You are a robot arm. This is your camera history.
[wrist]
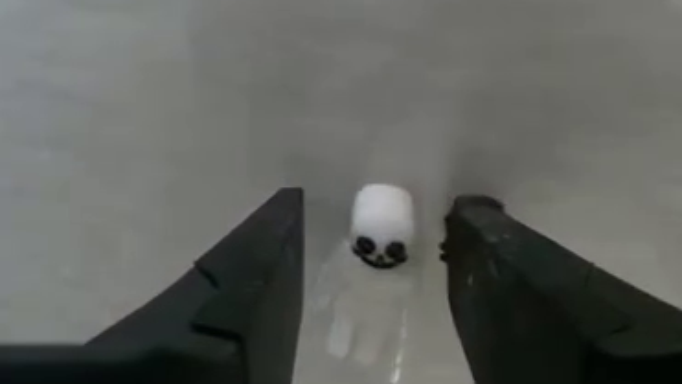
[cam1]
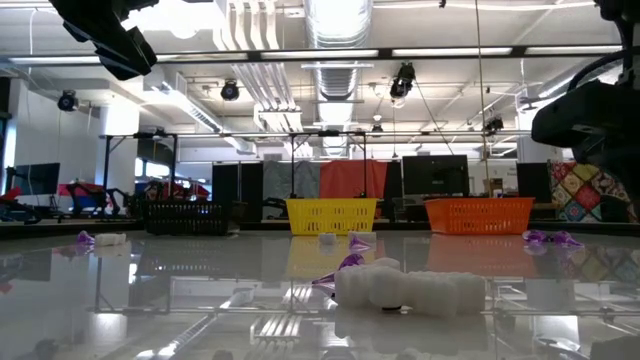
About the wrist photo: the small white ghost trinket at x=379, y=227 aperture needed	0.011 m.
